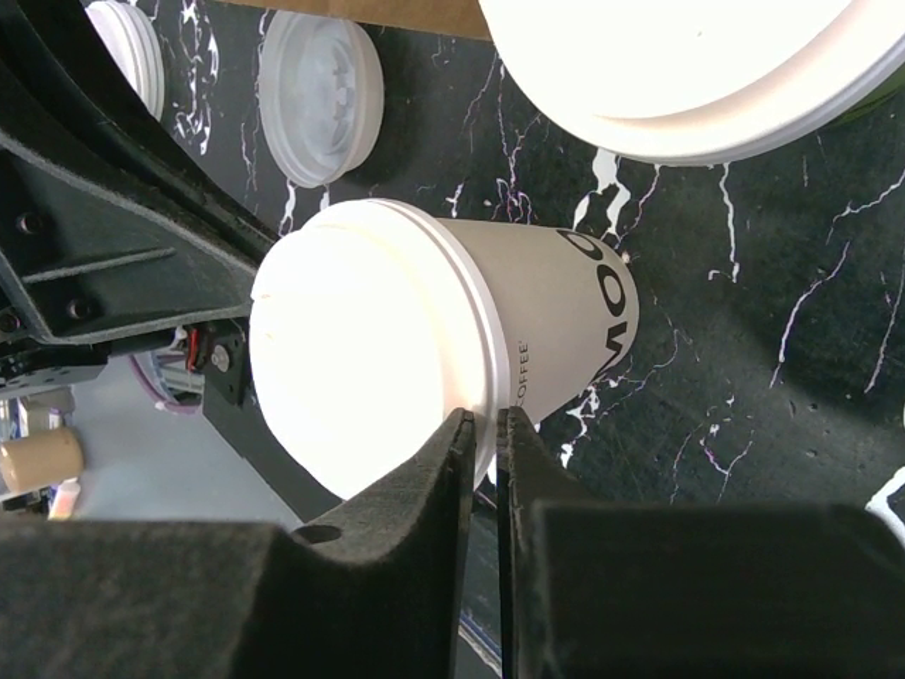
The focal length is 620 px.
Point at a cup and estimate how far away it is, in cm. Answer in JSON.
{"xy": [427, 317], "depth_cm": 15.2}
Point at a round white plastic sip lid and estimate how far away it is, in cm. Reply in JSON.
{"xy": [320, 62], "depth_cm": 31.6}
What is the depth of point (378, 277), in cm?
15.7
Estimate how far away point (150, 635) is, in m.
0.029
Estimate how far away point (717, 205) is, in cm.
21.3
